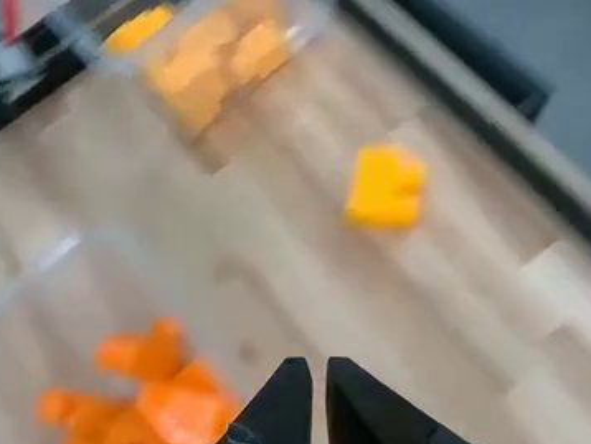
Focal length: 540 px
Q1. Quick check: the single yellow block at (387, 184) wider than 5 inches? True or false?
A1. false

